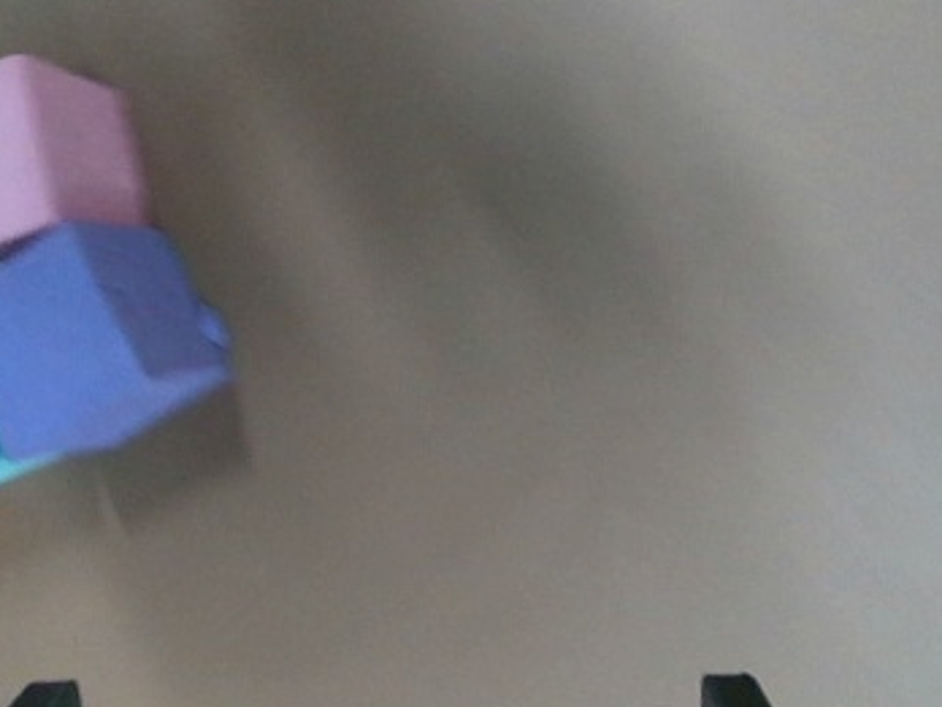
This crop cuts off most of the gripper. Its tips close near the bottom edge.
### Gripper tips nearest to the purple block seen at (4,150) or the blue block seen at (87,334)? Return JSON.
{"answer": "blue block"}

